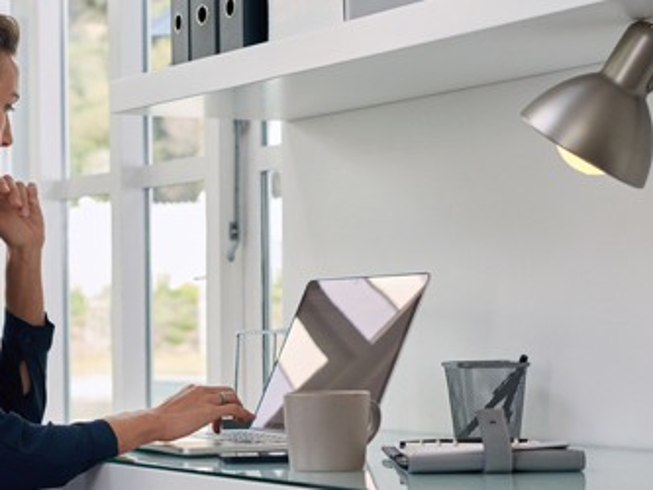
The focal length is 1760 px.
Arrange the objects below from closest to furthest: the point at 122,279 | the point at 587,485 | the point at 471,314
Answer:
1. the point at 587,485
2. the point at 471,314
3. the point at 122,279

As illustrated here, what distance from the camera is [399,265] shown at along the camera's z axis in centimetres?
257

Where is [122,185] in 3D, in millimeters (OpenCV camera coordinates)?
(-404, -119, 3475)

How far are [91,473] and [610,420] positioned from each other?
646 millimetres

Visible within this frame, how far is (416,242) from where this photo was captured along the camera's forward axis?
2.53 meters

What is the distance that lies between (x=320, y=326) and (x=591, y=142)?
0.73 m

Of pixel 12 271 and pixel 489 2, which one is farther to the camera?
pixel 12 271

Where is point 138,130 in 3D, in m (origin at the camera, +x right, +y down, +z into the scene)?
(-0.37, -0.23, 3.49)

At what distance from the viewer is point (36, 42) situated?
3.91m

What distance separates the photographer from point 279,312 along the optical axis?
3.00 meters

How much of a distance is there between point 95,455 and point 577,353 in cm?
69

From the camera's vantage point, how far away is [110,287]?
3620mm

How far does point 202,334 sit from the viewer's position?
3287 mm

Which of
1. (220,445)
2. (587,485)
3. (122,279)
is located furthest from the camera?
(122,279)

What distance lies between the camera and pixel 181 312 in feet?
11.1

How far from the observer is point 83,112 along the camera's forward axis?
384cm

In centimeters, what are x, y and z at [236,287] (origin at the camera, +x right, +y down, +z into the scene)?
(-16, 7, 311)

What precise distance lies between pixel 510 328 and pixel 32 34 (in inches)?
74.1

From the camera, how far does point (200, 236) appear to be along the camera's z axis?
3.27 metres

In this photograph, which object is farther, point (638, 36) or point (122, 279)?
point (122, 279)

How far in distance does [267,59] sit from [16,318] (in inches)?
18.9

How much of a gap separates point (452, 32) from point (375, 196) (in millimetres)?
678
